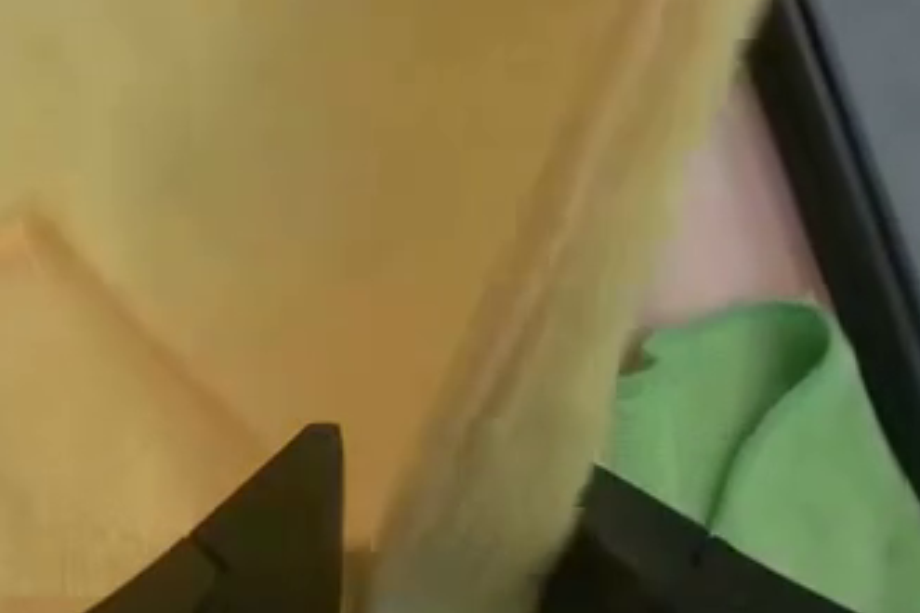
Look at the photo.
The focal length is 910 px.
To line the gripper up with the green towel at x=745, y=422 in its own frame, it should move 0.11 meters to the right and 0.07 meters down.
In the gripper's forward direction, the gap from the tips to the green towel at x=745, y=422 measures 0.15 meters.
